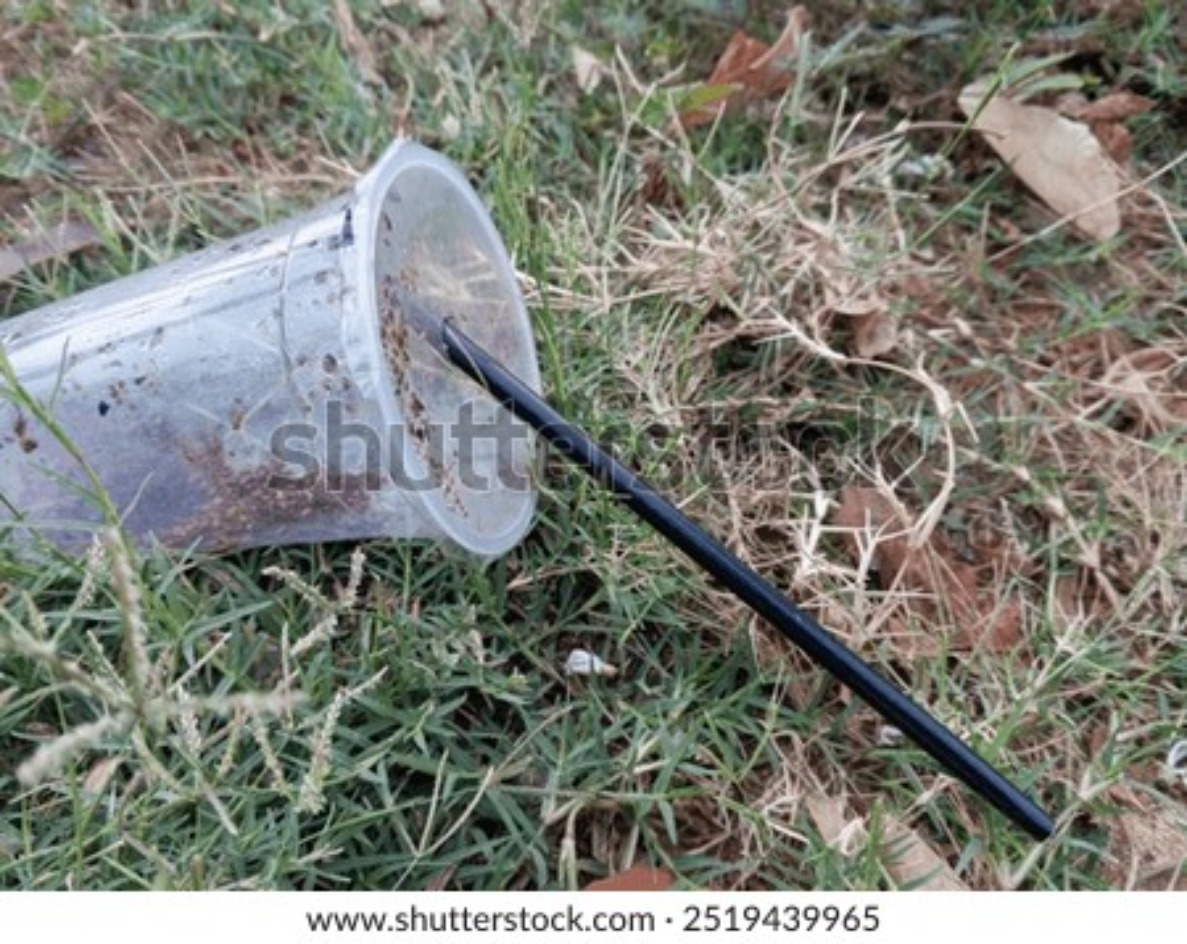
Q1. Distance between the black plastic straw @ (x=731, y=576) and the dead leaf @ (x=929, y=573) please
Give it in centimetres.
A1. 6.7

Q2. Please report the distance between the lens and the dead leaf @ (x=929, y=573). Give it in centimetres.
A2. 45.8

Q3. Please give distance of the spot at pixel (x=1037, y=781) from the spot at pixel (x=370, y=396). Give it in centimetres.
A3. 17.6

